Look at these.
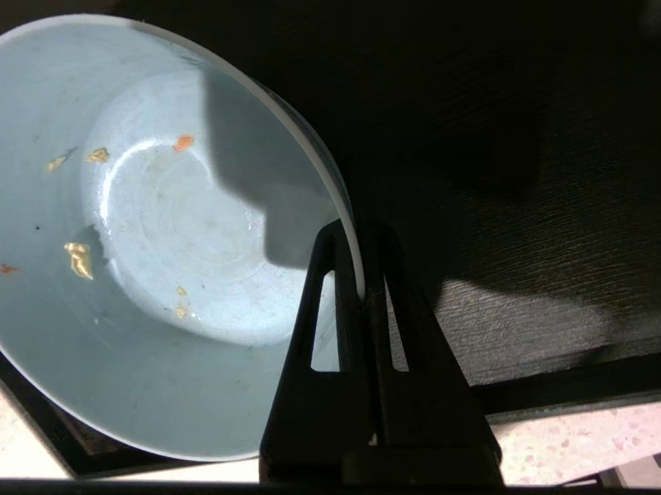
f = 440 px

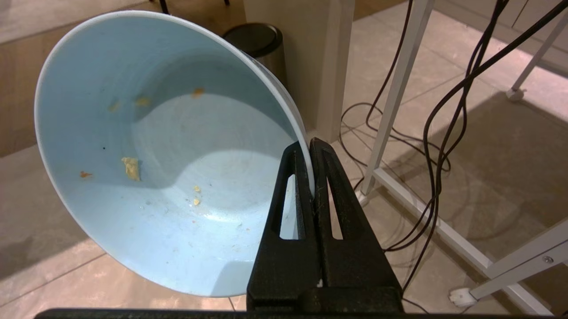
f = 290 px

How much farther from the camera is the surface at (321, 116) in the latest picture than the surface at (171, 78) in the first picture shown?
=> 83.3cm.
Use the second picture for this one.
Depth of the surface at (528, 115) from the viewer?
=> Approximately 104.6cm.
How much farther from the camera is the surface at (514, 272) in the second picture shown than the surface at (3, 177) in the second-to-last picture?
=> 36.8cm.
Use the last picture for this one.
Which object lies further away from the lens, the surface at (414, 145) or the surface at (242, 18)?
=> The surface at (242, 18).
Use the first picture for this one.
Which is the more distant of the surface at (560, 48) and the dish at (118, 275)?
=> The dish at (118, 275).
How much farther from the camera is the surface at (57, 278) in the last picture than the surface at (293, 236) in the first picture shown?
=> 63.1cm.
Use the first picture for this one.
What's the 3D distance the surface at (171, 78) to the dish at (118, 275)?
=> Approximately 8.3cm.
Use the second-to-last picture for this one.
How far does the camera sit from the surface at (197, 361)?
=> Approximately 17.4cm.
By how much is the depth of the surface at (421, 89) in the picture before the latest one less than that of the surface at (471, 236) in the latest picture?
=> 65.5cm.
